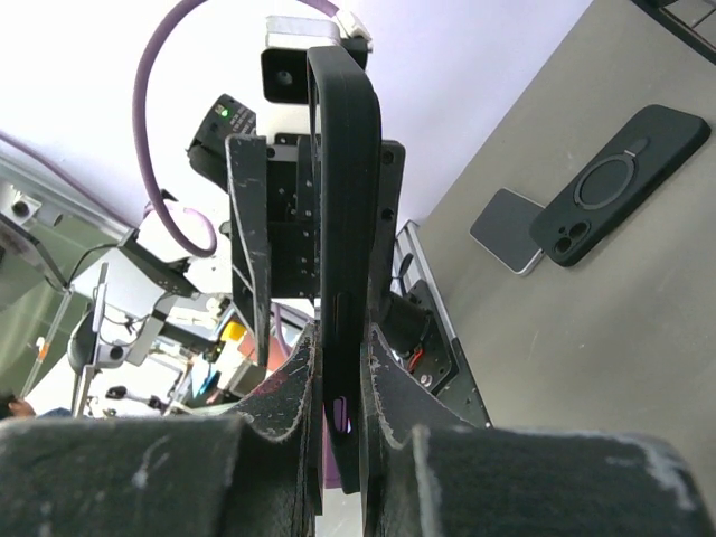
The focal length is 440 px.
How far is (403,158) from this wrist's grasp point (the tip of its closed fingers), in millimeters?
130

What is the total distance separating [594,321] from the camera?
33.2 centimetres

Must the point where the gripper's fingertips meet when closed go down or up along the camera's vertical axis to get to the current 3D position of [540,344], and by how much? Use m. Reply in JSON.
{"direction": "down", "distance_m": 0.041}

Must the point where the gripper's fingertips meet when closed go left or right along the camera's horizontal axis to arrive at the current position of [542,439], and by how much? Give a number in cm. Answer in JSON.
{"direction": "right", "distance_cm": 1.8}

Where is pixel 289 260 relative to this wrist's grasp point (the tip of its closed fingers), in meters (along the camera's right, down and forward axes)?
(-0.037, -0.027, 0.115)

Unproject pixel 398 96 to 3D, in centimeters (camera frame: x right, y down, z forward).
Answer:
(6.5, -28.0, 69.7)

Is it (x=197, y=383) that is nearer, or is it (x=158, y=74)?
(x=158, y=74)

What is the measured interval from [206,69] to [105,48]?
0.147 m

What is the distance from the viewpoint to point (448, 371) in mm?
452

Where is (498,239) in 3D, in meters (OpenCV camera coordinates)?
(0.158, -0.036, 0.493)

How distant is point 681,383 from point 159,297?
0.807m

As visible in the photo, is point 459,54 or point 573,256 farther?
point 459,54

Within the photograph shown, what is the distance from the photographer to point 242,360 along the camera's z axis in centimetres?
136.1

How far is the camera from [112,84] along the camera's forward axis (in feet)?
2.200

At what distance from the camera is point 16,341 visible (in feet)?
11.818

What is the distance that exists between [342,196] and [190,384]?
2930 millimetres

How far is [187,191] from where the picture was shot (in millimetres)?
758

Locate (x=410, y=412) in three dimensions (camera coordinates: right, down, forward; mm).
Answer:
(9, 25, 78)

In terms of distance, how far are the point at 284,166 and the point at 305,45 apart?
0.211 feet

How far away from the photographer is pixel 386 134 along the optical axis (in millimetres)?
727

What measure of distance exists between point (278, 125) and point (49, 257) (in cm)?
68.4

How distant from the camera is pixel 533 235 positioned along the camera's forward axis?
42.4cm

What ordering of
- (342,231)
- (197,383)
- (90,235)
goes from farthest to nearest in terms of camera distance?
(197,383) > (90,235) > (342,231)

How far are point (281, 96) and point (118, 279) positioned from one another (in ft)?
2.261

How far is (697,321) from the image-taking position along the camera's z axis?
265 mm

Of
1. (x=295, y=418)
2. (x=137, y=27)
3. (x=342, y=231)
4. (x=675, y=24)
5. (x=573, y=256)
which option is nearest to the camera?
(x=295, y=418)

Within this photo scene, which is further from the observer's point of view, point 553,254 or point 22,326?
point 22,326
